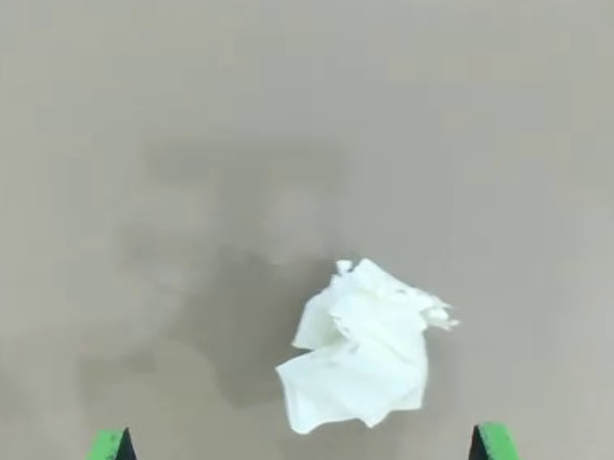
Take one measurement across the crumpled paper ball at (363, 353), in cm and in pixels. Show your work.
Real size ≈ 5.7 cm
Opposite edges: (333, 422), (397, 279)
Size in pixels = sqrt((397 - 333)^2 + (422 - 279)^2) = 157 px
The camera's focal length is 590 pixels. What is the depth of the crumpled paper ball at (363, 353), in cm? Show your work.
Distance from the camera = focal length * real size / size in pixels = 590 * 5.7 / 157 = 21.4 cm
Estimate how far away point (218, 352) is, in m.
0.233
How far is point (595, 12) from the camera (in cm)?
25.0
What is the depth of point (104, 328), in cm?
22.7
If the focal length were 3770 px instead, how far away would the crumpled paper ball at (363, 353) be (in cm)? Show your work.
Distance from the camera = focal length * real size / size in pixels = 3770 * 5.7 / 157 = 136.9 cm
